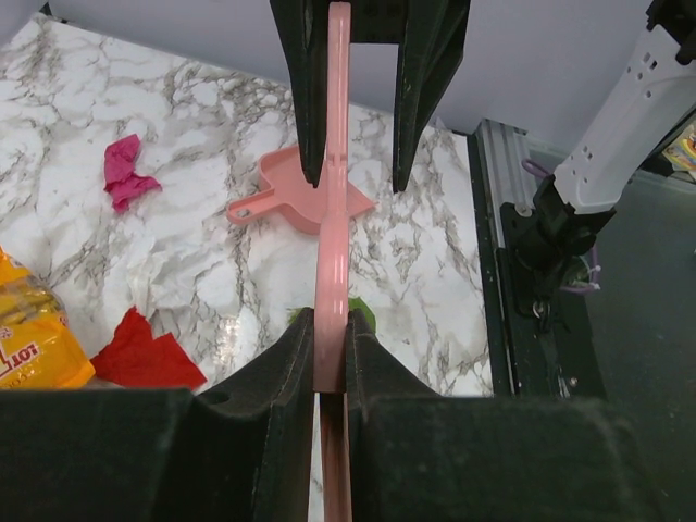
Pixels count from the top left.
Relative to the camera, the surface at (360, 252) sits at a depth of 55.4 cm.
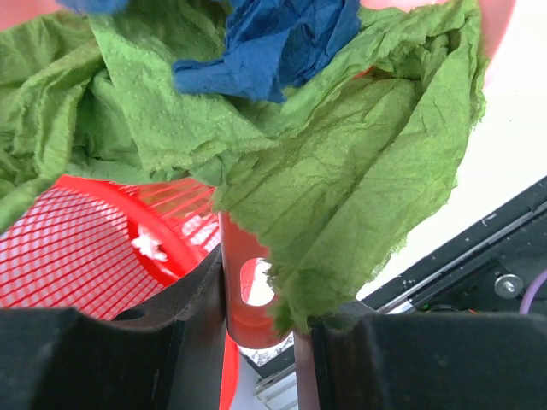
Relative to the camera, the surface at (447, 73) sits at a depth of 8.6 cm.
